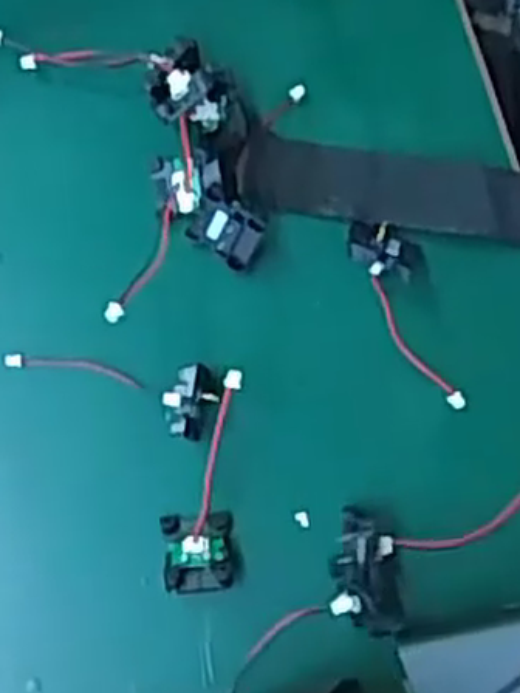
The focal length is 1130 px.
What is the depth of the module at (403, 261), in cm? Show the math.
Edges: (371, 223), (463, 410)
Physical span ≈ 6.6 cm
Span in the image = √((463 - 371)² + (410 - 223)²) = 208 px
Depth = focal length × physical span / span in the image = 1130 × 6.6 / 208 = 35.9 cm
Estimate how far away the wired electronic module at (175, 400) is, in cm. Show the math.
Edges: (4, 366), (219, 379)
Physical span ≈ 6.7 cm
Span in the image = √((219 - 4)² + (379 - 366)²) = 215 px
Depth = focal length × physical span / span in the image = 1130 × 6.7 / 215 = 35.2 cm
